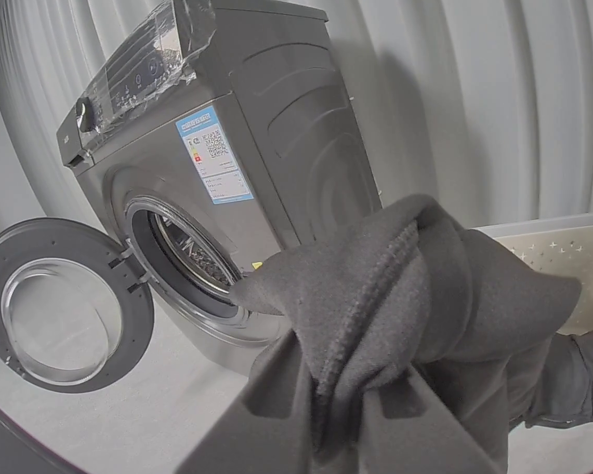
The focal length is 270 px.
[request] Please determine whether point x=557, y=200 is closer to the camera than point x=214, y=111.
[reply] no
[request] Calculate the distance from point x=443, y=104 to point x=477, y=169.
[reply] The Euclidean distance from point x=443, y=104 to point x=477, y=169 measures 25.0 centimetres.
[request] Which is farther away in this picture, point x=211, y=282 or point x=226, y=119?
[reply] Of point x=211, y=282 and point x=226, y=119, the one farther from the camera is point x=211, y=282.
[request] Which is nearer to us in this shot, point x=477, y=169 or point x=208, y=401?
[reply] From the camera's viewpoint, the closer of point x=477, y=169 and point x=208, y=401 is point x=477, y=169.
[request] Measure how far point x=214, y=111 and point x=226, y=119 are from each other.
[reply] Point x=214, y=111 and point x=226, y=119 sit about 1.5 centimetres from each other.
